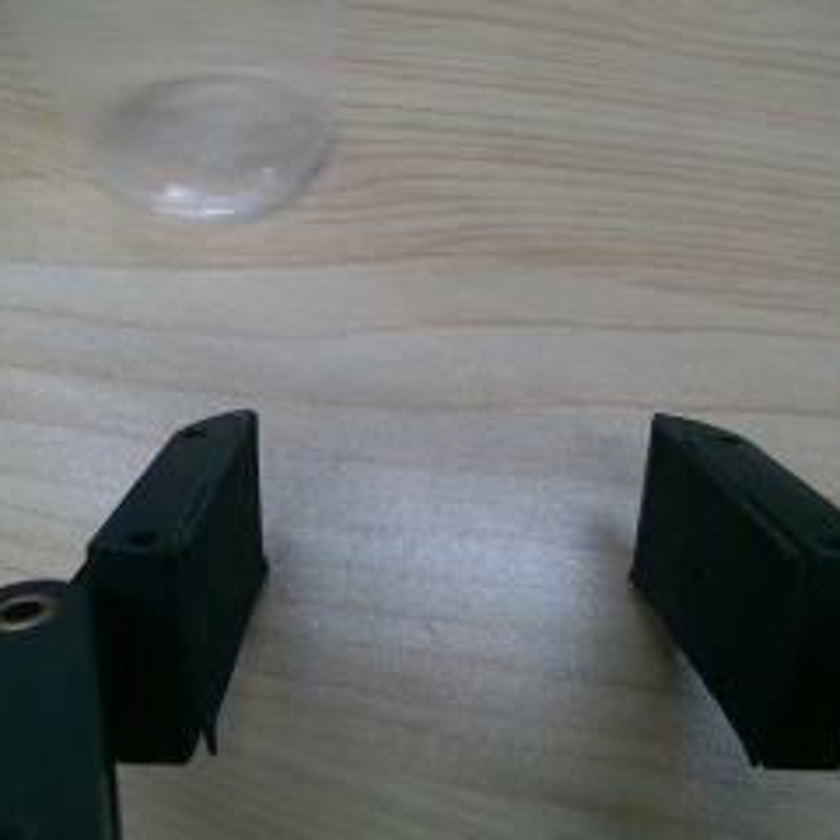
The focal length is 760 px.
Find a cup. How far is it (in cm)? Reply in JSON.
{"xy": [194, 78], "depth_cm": 16.5}
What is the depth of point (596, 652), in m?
0.103
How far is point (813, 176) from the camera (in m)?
0.151
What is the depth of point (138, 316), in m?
0.131
